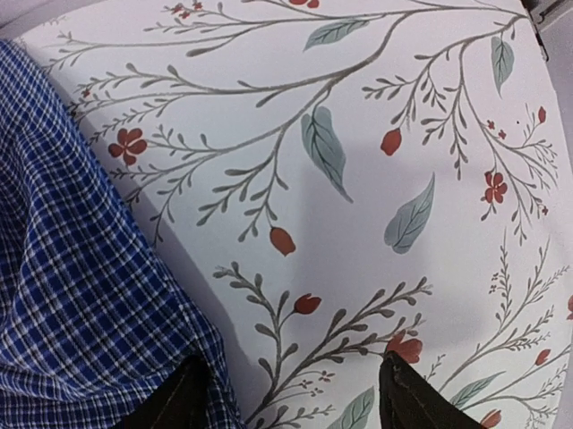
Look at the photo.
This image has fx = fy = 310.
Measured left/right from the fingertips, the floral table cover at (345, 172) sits 18 mm right.
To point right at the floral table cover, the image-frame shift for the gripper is up.
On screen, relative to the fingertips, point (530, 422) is lower.
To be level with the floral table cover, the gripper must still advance 36 mm.
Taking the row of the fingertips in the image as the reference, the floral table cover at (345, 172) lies above it.
